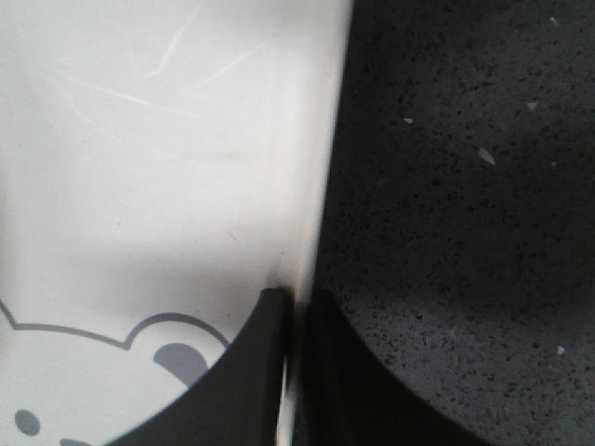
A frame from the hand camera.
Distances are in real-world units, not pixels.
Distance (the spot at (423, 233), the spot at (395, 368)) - 6 centimeters.
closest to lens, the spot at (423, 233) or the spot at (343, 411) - The spot at (343, 411).
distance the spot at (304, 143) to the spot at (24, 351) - 14 centimeters.
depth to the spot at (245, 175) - 18 centimeters.
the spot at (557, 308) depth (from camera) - 18 centimeters.
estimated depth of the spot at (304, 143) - 17 centimeters.
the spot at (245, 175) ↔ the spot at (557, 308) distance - 13 centimeters.
